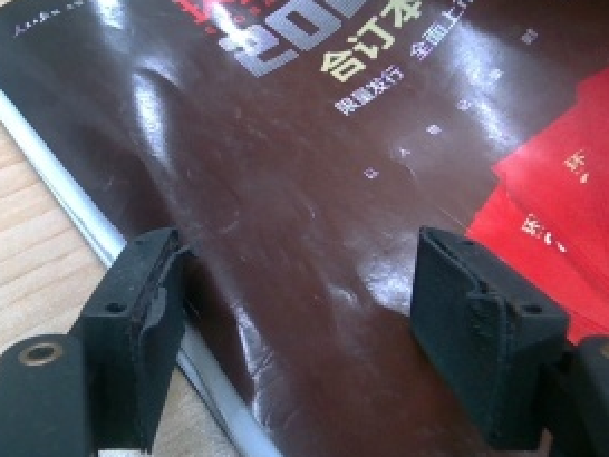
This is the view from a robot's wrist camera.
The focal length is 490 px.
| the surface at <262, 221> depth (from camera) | 11 cm |
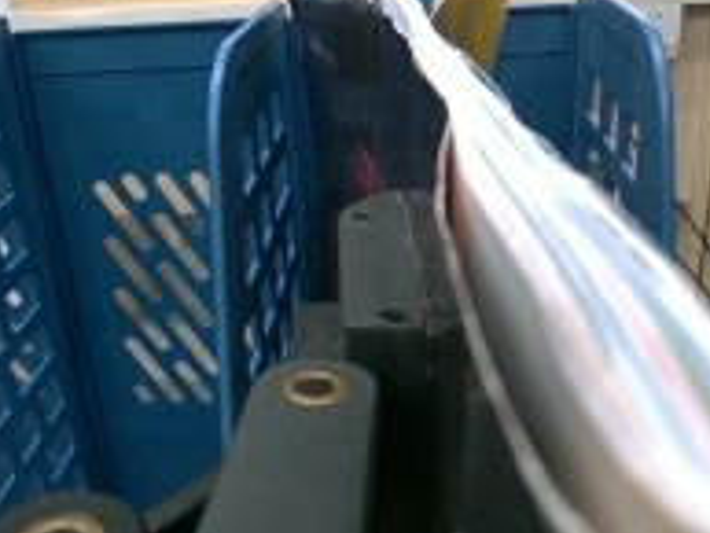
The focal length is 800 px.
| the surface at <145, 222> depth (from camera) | 25 cm |
